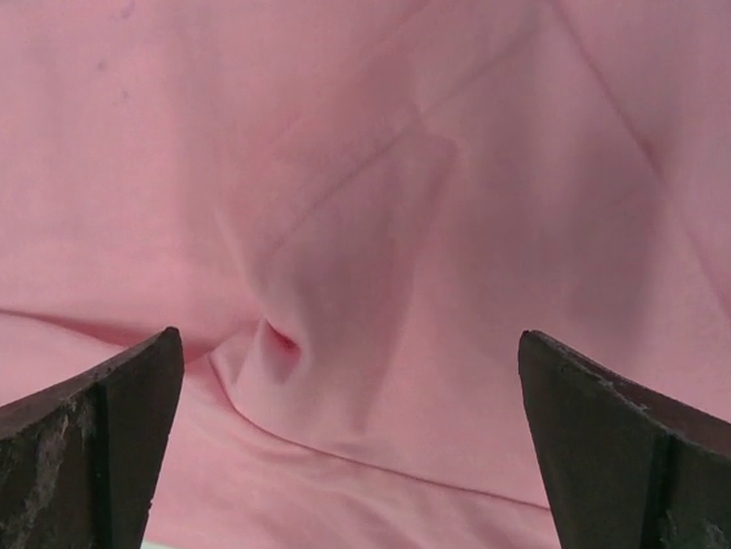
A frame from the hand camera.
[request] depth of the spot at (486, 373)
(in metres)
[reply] approximately 0.181 meters
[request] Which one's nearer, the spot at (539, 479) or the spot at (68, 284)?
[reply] the spot at (539, 479)
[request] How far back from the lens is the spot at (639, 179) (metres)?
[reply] approximately 0.150 meters
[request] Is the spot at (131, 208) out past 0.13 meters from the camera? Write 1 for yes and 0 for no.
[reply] 1
